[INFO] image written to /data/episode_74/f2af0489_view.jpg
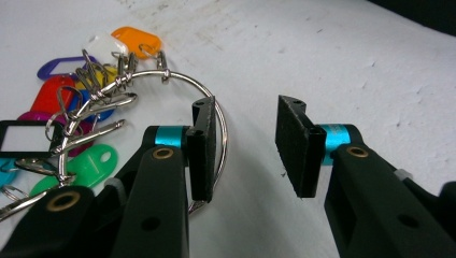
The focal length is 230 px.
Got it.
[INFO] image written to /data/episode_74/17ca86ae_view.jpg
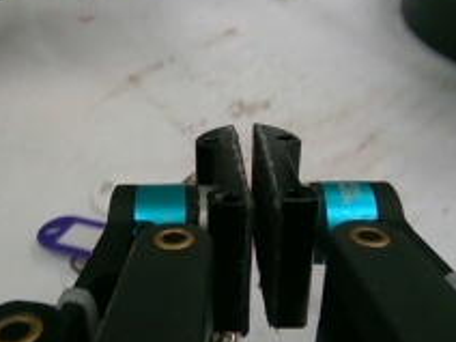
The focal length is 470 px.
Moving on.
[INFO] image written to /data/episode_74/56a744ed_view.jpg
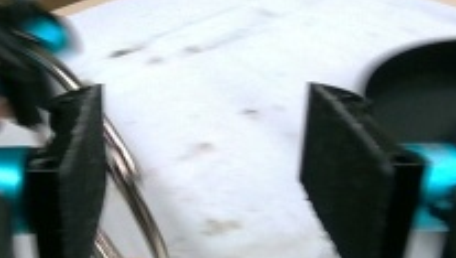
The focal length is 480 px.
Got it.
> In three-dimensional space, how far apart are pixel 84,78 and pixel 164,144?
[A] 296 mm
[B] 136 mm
[B] 136 mm
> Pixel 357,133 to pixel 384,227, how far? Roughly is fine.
18 mm.
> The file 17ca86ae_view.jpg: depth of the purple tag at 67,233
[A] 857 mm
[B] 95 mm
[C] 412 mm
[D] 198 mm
[D] 198 mm
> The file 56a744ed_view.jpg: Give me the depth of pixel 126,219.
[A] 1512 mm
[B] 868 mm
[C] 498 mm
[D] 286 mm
[D] 286 mm
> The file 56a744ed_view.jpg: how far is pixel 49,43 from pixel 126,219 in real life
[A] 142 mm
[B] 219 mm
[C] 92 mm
[A] 142 mm
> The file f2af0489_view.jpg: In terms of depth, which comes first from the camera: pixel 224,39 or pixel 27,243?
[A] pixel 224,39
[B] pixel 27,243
[B] pixel 27,243
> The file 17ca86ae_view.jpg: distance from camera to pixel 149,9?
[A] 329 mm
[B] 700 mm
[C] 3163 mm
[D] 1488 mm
[A] 329 mm
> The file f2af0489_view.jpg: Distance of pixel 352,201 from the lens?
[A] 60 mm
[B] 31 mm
[A] 60 mm
